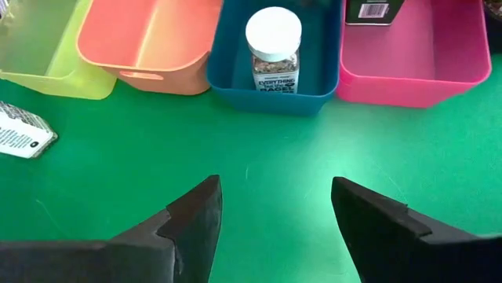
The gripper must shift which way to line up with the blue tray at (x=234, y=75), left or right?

Left

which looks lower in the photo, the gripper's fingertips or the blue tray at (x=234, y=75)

The gripper's fingertips

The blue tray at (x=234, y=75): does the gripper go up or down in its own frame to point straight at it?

Up

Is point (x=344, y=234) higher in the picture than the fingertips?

No

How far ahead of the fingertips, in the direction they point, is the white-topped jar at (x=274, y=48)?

11.9 cm

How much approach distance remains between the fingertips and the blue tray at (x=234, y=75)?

23.5 cm

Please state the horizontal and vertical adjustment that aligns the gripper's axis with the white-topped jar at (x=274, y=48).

0.6 cm right; 5.5 cm up

